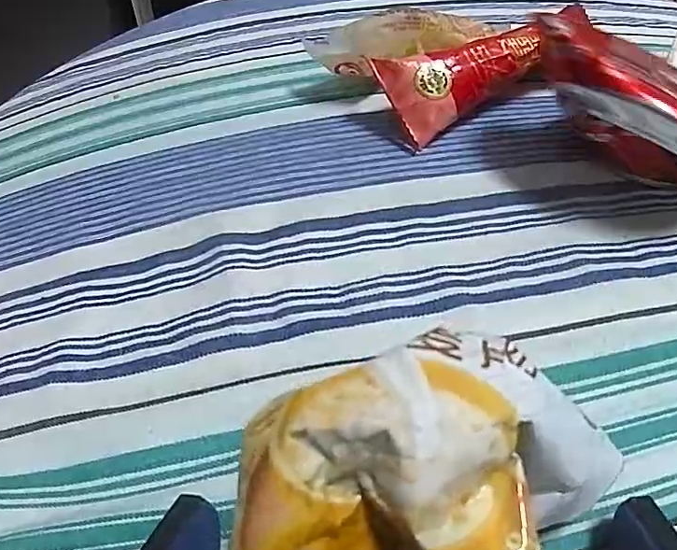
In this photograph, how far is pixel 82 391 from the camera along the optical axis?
14.7 centimetres

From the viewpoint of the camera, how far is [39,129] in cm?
26.6

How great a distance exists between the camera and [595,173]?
0.630 feet

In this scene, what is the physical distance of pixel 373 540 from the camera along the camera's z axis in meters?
0.08

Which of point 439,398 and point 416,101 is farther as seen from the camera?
point 416,101

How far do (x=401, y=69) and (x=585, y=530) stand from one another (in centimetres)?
16.8

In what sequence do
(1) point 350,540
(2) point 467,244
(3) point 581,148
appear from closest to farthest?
(1) point 350,540 < (2) point 467,244 < (3) point 581,148

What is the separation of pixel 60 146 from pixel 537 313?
0.23 metres

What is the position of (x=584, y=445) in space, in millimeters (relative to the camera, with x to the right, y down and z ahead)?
(45, 31, 96)

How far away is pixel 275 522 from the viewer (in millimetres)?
80

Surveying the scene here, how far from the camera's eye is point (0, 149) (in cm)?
25.9

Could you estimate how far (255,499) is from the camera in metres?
0.08

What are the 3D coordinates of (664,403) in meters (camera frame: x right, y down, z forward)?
(0.082, 0.031, 0.126)

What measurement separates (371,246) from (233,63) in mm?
163

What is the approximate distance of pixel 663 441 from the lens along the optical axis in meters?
0.12

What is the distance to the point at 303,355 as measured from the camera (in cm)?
14.8

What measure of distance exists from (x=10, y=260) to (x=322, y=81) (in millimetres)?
154

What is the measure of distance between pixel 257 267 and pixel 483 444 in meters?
0.11

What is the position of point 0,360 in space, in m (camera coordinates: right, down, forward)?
(-0.109, 0.024, 0.159)

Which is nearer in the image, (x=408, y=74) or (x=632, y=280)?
(x=632, y=280)

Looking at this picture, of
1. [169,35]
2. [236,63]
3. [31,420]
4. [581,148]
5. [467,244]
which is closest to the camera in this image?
[31,420]

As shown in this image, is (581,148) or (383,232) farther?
(581,148)

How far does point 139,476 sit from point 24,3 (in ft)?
2.92
